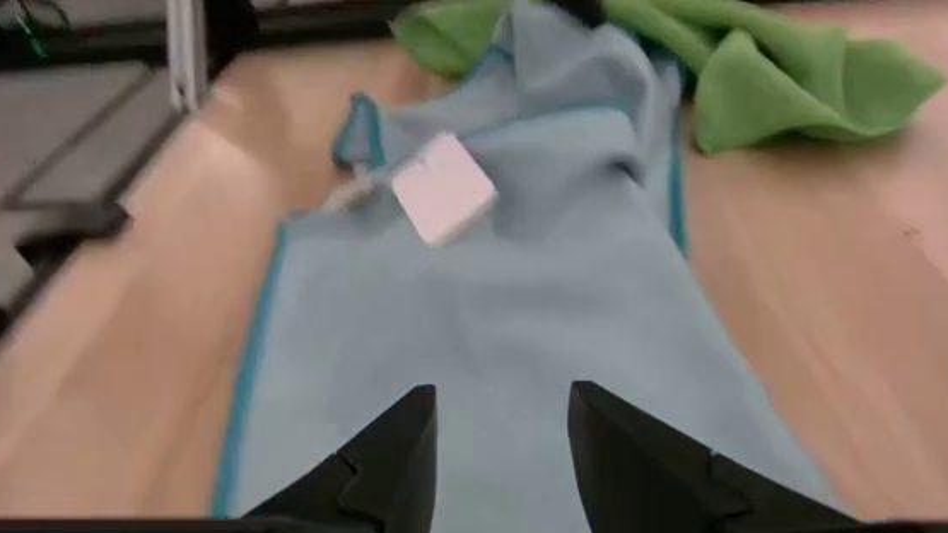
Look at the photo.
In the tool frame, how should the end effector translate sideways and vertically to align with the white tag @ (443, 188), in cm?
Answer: Left: 1.3 cm, then up: 2.2 cm
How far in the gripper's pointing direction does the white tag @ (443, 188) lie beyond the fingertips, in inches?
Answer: About 5.5 in
